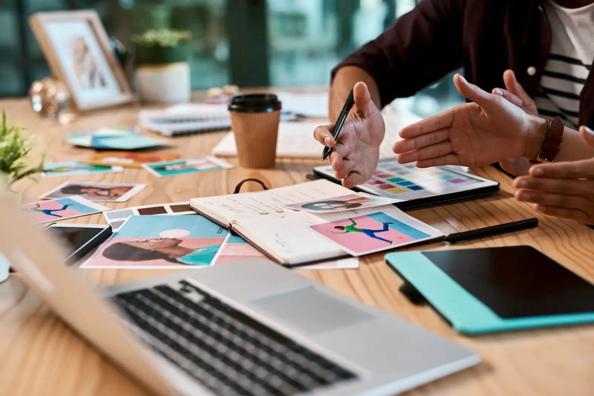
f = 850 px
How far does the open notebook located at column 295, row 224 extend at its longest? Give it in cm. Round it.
27
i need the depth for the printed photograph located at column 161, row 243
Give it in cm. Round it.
88
